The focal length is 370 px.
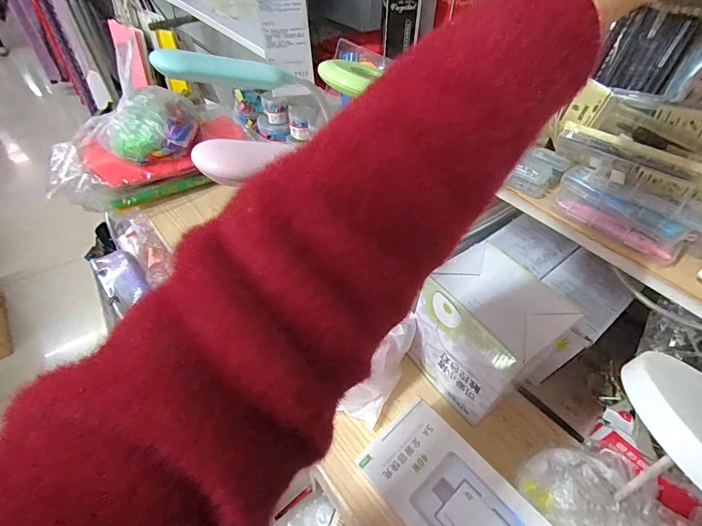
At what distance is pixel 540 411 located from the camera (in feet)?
1.571

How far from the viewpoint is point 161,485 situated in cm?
11.3

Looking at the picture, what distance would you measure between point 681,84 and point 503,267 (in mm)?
275

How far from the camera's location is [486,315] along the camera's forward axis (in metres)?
0.373

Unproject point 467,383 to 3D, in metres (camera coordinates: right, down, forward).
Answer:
(0.134, 0.139, 0.425)

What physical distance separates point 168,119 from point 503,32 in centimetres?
75.0

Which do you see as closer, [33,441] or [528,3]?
[33,441]

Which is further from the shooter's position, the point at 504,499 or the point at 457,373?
the point at 457,373

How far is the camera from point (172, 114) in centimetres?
74.7

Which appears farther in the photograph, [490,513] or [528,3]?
[490,513]

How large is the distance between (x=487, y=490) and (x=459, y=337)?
15.0 centimetres

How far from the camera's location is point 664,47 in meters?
0.393

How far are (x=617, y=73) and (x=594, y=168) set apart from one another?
0.433 feet

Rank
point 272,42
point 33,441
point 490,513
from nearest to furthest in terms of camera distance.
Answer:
1. point 33,441
2. point 490,513
3. point 272,42

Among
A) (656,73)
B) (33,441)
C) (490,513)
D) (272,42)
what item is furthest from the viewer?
(272,42)

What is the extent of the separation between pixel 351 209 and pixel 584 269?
1.447 ft

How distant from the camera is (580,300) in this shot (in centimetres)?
42.9

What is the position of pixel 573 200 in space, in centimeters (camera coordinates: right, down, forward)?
(24.1, -6.8, 39.9)

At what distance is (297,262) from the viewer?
14.3 centimetres

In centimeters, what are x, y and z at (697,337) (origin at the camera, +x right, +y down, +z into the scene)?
(36.9, 8.0, 39.3)

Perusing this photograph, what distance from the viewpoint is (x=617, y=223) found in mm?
375

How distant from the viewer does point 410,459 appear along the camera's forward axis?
15.20 inches

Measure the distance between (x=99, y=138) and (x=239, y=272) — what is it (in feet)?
2.707
